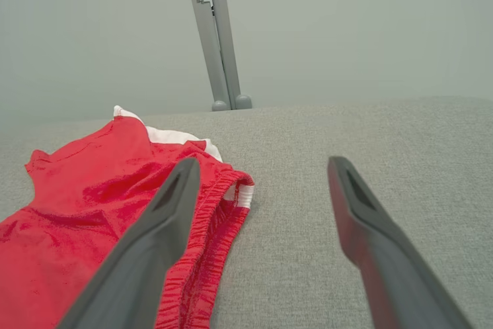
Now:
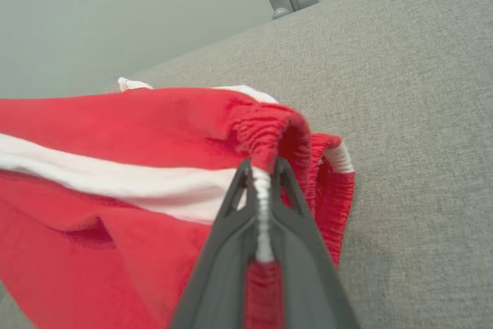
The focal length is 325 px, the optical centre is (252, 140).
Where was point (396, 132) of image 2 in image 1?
[281, 208]
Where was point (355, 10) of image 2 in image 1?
[273, 122]
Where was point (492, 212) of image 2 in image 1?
[326, 265]
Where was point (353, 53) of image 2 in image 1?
[265, 152]
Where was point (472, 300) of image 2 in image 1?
[304, 316]
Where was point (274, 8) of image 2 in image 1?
[215, 100]
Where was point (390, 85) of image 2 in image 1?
[284, 178]
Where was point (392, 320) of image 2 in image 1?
[254, 326]
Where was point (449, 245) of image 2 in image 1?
[298, 282]
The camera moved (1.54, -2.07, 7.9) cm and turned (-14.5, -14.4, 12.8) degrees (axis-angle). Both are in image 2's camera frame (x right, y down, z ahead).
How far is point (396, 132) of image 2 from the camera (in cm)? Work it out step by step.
Same point in image 1: (281, 208)
Lens distortion: small
Corrected for the turn = (281, 208) rotated by (14.5, 14.4, -12.8) degrees = (371, 109)
Shift in x = 371 - 396 = -25 px
Pixels from centre = 371 - 252 = 119 px
Depth = (focal length * move right - pixels from centre * move ahead) / shift = (325 * 1.54 - 119 * 7.9) / (-25) = (500.5 - 940.1) / (-25) = -439.6 / (-25) = 17.6 cm
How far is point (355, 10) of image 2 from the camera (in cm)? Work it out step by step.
Same point in image 1: (273, 122)
Lens distortion: small
Corrected for the turn = (273, 122) rotated by (14.5, 14.4, -12.8) degrees = (346, 19)
Shift in x = 346 - 355 = -9 px, too small to triangulate
Estimated depth ≈ 29.8 cm
